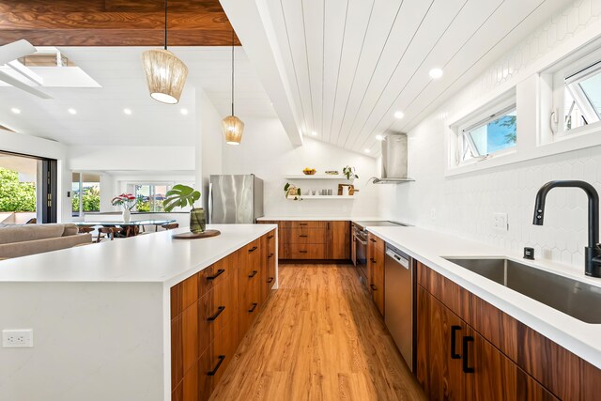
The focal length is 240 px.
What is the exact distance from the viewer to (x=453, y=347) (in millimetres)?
1027

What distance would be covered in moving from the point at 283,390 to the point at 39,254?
5.35 ft

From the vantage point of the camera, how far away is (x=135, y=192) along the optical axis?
27.6ft

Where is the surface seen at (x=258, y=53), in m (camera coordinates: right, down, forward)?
(-0.34, -1.19, 1.94)

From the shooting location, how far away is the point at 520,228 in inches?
55.4

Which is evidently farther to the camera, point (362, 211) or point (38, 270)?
point (362, 211)

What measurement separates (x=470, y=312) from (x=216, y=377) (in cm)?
132

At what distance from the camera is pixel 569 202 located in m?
1.13

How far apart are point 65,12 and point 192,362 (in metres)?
3.45

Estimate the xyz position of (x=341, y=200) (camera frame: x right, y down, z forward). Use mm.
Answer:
(897, 0, 5238)

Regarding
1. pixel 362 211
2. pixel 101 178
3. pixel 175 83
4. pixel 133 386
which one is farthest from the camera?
pixel 101 178

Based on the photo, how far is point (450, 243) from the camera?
69.1 inches

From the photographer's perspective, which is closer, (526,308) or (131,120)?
(526,308)

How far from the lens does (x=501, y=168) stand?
157cm

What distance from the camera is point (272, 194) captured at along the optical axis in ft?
17.3

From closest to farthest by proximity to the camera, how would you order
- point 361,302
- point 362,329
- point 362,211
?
point 362,329, point 361,302, point 362,211

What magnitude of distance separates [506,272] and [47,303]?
2.17 m

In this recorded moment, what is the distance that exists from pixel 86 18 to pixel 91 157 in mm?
5594

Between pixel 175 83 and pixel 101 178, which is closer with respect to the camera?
pixel 175 83

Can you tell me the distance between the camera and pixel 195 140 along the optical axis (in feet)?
13.8

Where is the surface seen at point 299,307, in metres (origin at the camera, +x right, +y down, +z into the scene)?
(-0.02, 1.18, 2.62)

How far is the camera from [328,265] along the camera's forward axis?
4.48 metres

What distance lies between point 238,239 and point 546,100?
2.09 m
